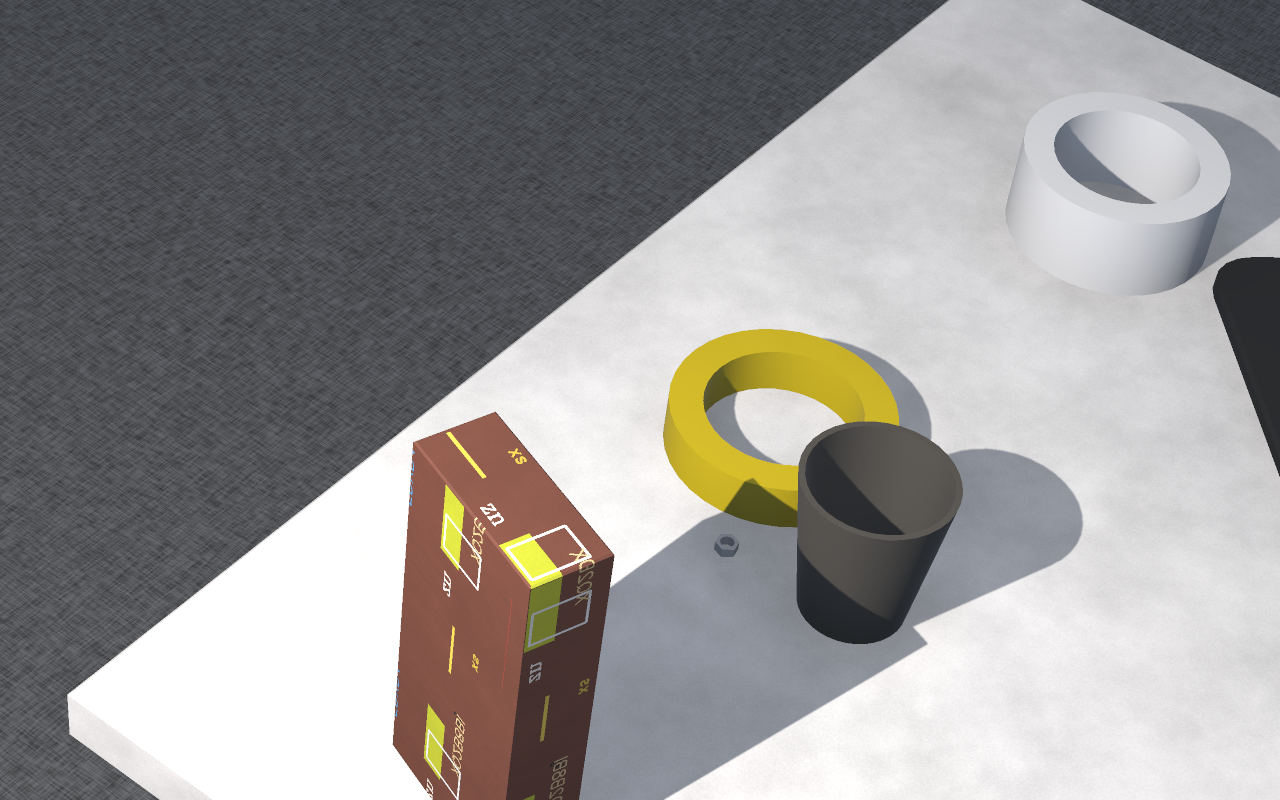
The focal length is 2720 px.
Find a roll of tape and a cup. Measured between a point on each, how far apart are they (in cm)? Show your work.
Roll of tape: at (1105, 227), depth ≈ 136.3 cm
Cup: at (876, 498), depth ≈ 120.9 cm
Difference across the image ≈ 18.2 cm
Depth difference = 136.3 - 120.9 = 15.4 cm
Distance = √(difference across the image² + depth difference²) = √(18.2² + 15.4²) = 23.8 cm
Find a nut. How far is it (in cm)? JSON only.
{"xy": [728, 541], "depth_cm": 123.3}
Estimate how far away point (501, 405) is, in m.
1.28
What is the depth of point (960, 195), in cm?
143.6
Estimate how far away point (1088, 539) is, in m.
1.26
